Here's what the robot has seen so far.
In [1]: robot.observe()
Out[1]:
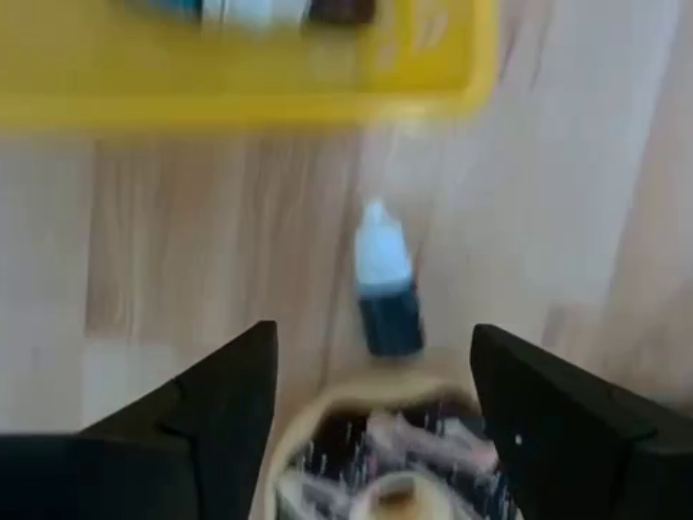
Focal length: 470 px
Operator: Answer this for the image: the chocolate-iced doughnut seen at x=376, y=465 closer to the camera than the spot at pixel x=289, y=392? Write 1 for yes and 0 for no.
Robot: 1
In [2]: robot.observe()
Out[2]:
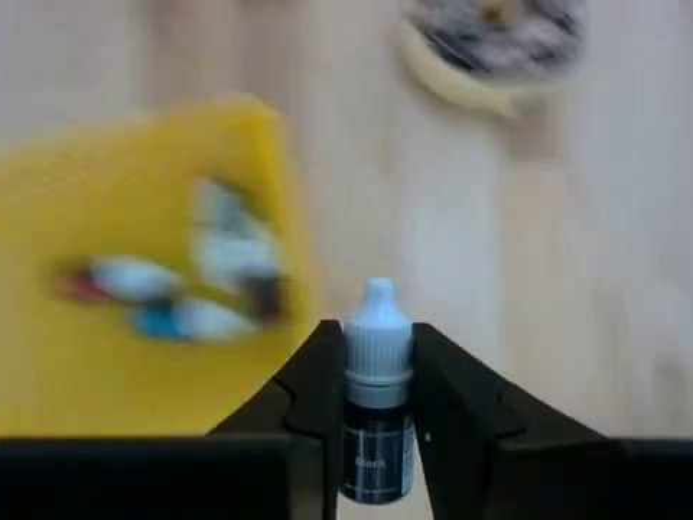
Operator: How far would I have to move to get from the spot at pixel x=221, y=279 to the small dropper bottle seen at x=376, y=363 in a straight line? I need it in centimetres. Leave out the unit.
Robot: 13.4
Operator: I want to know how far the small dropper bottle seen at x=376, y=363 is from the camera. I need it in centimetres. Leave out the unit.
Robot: 8.9
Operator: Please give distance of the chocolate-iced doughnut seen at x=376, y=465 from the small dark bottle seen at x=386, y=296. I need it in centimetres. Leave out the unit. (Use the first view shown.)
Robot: 5.1
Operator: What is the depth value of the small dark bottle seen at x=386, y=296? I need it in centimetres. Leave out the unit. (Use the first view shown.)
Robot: 15.2
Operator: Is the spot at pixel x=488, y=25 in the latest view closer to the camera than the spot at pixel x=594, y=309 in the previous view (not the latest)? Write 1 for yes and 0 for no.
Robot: 0
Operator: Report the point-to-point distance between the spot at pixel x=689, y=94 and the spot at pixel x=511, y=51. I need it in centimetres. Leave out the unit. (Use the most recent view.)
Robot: 10.5
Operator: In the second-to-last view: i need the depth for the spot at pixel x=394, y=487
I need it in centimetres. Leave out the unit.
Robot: 14.1
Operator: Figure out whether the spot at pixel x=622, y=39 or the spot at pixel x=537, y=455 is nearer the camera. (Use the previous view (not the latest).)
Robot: spot at pixel x=537, y=455
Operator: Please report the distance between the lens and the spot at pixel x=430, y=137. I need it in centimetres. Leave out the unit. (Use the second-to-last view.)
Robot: 15.1
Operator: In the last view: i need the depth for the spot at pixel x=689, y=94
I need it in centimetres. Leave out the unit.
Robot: 23.7
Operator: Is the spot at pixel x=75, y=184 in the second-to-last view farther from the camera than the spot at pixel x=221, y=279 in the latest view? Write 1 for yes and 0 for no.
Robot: 0
